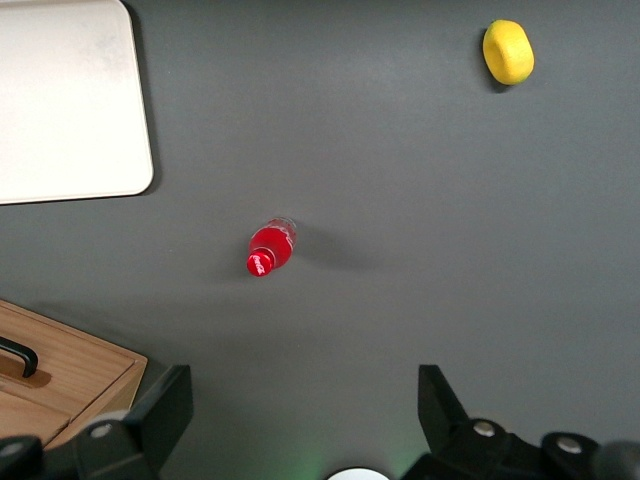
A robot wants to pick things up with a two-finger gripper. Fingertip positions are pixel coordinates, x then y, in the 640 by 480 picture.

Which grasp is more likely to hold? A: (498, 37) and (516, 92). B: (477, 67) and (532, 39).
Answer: B

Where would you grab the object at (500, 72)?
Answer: [[474, 47], [535, 60]]

